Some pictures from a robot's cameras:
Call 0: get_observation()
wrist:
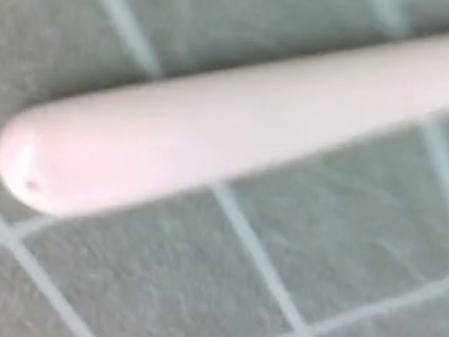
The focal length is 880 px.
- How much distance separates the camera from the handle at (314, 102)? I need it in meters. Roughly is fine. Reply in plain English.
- The camera is separated from the handle at (314, 102) by 0.16 m.
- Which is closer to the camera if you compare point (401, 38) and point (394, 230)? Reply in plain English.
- In this photo, of point (401, 38) and point (394, 230), the one closer to the camera is point (401, 38).
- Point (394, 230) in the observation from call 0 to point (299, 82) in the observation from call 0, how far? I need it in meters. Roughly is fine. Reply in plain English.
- distance from point (394, 230) in the observation from call 0 to point (299, 82) in the observation from call 0 is roughly 0.04 m
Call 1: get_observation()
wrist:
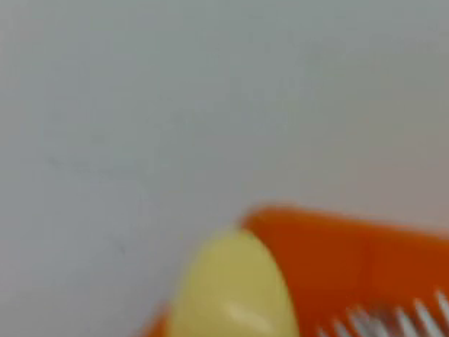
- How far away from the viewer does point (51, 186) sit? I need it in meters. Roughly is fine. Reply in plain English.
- The photo places point (51, 186) at a depth of 0.36 m.
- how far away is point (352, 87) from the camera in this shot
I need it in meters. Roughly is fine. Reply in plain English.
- The range from the camera to point (352, 87) is 0.30 m.
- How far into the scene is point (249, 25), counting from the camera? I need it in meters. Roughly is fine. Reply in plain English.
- The camera sees point (249, 25) at a depth of 0.30 m.
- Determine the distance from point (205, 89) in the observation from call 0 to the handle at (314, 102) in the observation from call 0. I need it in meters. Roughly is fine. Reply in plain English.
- distance from point (205, 89) in the observation from call 0 to the handle at (314, 102) in the observation from call 0 is roughly 0.02 m
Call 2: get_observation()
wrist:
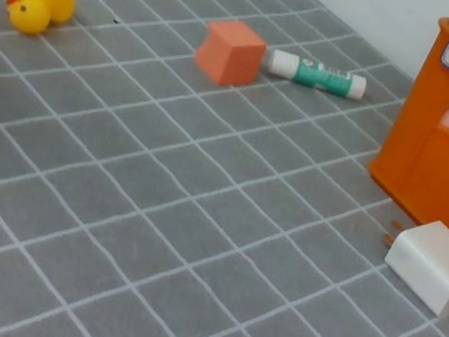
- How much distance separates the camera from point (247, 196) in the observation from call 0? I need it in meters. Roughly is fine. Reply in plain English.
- By my estimate, point (247, 196) in the observation from call 0 is 0.17 m from the camera.
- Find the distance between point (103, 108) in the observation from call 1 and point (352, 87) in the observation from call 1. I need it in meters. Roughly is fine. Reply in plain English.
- The direct distance between point (103, 108) in the observation from call 1 and point (352, 87) in the observation from call 1 works out to 0.10 m.
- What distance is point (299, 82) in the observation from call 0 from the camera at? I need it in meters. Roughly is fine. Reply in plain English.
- The estimated depth of point (299, 82) in the observation from call 0 from the camera is 0.15 m.
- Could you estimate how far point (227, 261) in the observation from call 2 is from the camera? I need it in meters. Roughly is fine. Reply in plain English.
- From the lens, point (227, 261) in the observation from call 2 is about 0.52 m away.
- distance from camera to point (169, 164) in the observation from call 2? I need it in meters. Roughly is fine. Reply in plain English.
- Point (169, 164) in the observation from call 2 is at a depth of 0.57 m.
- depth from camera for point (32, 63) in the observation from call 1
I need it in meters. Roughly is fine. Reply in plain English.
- In camera coordinates, point (32, 63) in the observation from call 1 has a depth of 0.34 m.
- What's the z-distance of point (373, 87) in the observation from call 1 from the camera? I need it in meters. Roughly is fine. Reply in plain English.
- The z-distance from the camera to point (373, 87) in the observation from call 1 is 0.30 m.
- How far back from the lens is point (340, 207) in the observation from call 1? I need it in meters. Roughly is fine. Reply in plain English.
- In camera coordinates, point (340, 207) in the observation from call 1 has a depth of 0.32 m.
